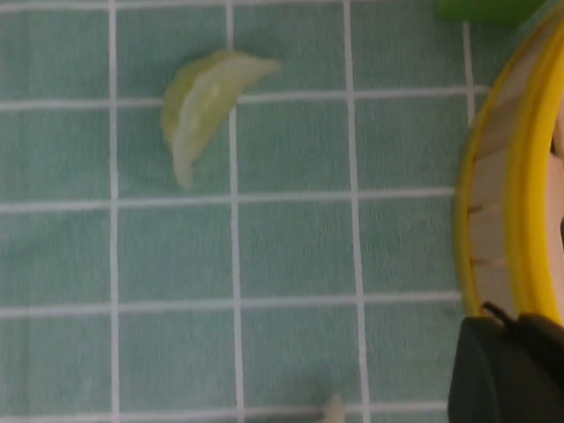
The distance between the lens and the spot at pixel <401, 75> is 27.5 cm.
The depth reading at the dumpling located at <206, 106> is 26.7 cm.
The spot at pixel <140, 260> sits 26.1 cm from the camera.
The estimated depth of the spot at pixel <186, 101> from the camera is 26.4 cm.
